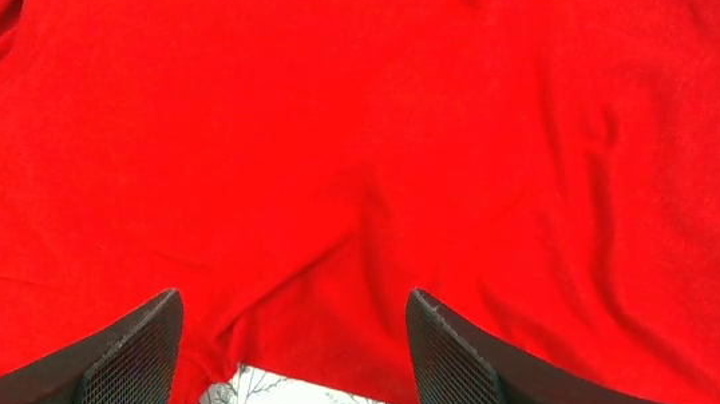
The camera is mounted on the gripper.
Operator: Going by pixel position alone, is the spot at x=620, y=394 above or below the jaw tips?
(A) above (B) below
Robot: B
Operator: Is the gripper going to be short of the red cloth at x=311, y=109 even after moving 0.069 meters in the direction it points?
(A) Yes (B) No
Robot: A
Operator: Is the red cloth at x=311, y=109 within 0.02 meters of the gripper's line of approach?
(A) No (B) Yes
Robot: A
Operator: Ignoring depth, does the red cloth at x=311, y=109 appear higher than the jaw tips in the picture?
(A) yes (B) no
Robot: A
